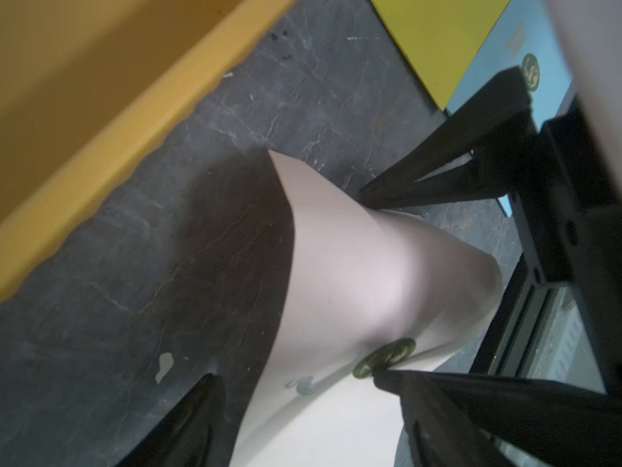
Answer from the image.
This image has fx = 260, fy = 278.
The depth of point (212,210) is 0.114 m.
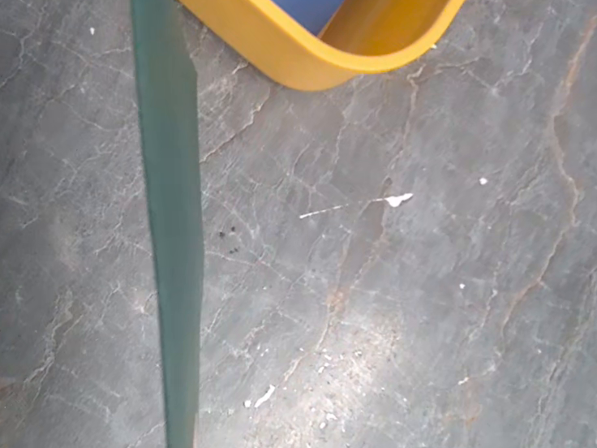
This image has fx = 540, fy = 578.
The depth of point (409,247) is 0.322 m.
